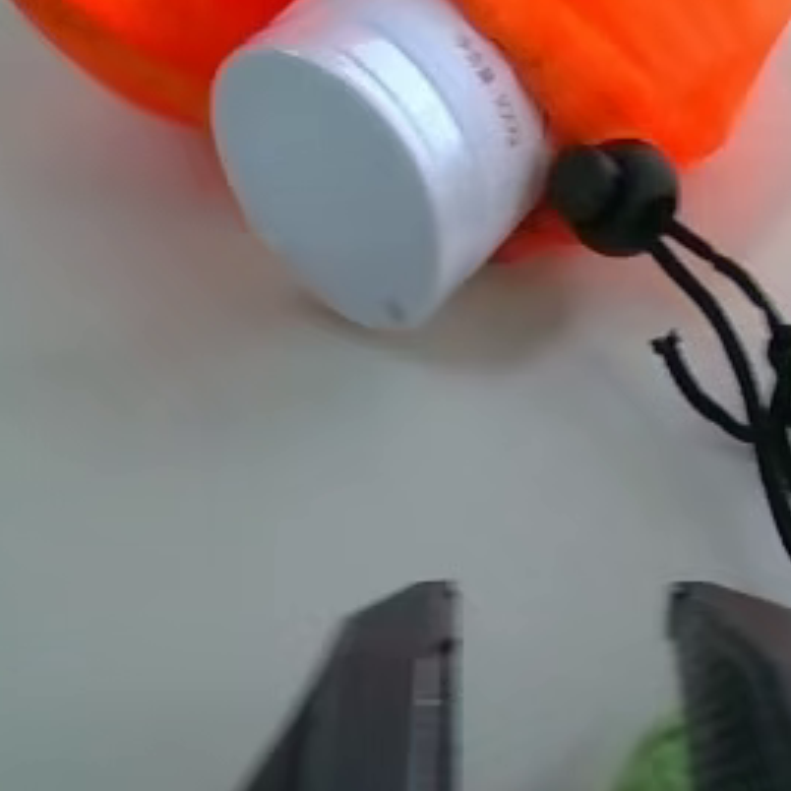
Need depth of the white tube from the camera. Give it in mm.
It's about 154 millimeters away.
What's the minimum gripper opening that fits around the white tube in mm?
43 millimeters
